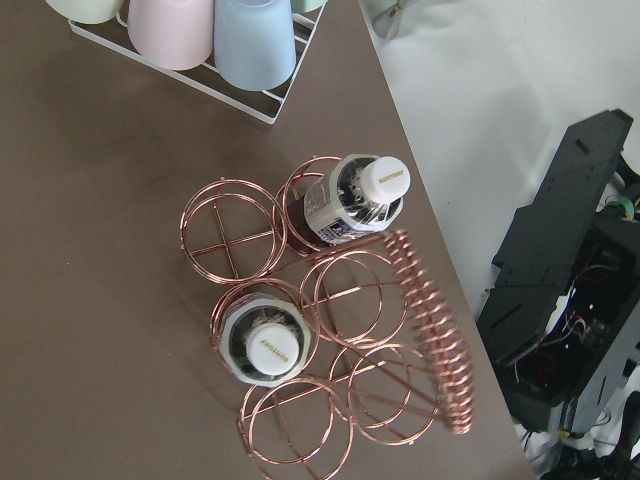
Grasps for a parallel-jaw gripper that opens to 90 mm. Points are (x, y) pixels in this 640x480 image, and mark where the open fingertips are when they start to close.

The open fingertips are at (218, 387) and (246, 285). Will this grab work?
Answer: No

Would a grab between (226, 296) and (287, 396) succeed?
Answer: Yes

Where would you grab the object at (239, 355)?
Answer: [[231, 393], [295, 290]]

